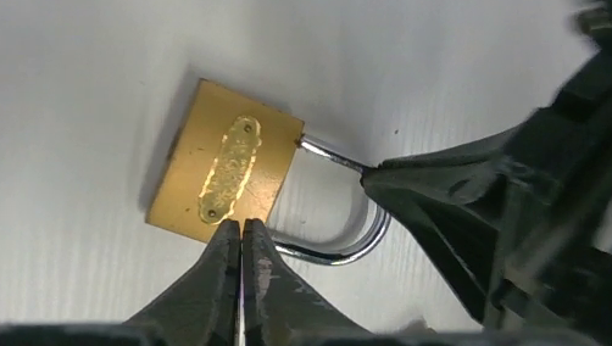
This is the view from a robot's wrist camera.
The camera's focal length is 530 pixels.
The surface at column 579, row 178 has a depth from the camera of 12.8 cm.
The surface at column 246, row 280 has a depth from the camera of 10.0 cm.
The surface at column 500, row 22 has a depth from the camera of 27.4 cm.
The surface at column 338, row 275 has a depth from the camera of 26.5 cm.
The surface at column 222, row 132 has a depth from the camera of 22.1 cm.
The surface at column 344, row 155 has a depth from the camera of 25.6 cm.
